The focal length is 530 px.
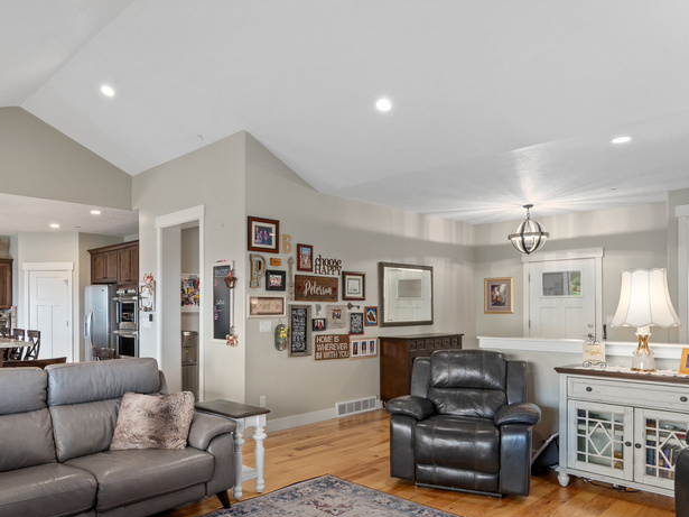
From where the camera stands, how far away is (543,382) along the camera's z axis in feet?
14.9

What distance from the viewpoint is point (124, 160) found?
6.43 meters

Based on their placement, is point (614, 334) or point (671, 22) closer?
point (671, 22)

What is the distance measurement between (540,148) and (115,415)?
407 centimetres

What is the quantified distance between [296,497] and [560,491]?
1.86 metres

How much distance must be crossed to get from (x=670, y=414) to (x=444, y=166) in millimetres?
2787

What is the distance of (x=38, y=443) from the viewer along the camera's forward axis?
2785mm

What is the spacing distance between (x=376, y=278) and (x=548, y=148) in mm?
2599

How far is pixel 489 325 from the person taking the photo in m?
8.87

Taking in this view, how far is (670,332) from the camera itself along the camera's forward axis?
699 centimetres

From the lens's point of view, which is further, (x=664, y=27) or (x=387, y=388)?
(x=387, y=388)

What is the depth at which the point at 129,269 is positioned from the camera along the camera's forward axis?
284 inches

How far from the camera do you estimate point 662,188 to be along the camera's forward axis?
6.49 meters

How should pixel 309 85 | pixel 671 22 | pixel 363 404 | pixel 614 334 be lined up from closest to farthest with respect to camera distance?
pixel 671 22
pixel 309 85
pixel 363 404
pixel 614 334

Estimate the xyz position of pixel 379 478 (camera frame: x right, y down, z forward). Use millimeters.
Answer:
(248, 1661, 3968)

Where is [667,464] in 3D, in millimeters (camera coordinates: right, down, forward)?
(2046, 1344, 3667)

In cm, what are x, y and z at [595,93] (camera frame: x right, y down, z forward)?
(173, -114, 417)

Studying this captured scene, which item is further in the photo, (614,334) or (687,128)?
(614,334)

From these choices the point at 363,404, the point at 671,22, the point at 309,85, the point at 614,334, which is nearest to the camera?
the point at 671,22

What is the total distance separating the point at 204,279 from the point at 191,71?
6.66ft

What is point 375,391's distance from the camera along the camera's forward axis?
261 inches

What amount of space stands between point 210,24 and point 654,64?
9.85ft

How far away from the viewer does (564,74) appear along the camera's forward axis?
4.02 meters
